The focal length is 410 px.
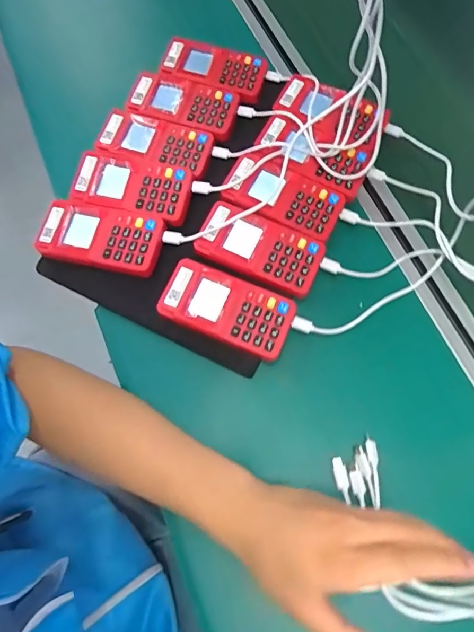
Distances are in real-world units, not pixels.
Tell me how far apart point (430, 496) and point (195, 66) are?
538 millimetres

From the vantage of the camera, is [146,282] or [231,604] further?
[231,604]

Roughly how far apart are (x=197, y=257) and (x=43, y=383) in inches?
6.95

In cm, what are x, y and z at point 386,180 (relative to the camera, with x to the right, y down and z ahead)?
(16.0, -14.5, 44.1)

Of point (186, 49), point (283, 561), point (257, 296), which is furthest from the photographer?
point (186, 49)

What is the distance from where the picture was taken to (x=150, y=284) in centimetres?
39.5

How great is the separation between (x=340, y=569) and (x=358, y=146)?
383mm

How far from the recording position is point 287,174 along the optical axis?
42.0 cm

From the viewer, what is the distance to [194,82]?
472 millimetres

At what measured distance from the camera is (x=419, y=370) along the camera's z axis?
0.424 meters

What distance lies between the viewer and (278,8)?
2.665ft

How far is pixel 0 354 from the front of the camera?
0.323 meters

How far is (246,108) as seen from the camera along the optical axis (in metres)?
0.463

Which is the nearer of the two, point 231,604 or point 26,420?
point 26,420

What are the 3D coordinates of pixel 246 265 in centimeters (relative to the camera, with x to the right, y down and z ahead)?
(0.9, -4.9, 39.4)

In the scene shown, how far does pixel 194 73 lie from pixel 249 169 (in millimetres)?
145

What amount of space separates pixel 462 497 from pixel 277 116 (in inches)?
17.42

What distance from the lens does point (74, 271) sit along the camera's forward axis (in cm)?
40.8

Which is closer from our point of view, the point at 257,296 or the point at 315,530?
the point at 315,530

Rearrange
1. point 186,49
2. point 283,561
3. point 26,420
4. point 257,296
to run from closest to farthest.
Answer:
1. point 283,561
2. point 26,420
3. point 257,296
4. point 186,49

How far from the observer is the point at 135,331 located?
410mm

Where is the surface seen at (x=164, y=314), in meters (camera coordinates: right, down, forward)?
(-0.066, -0.001, 0.376)

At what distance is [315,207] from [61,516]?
40.6 cm
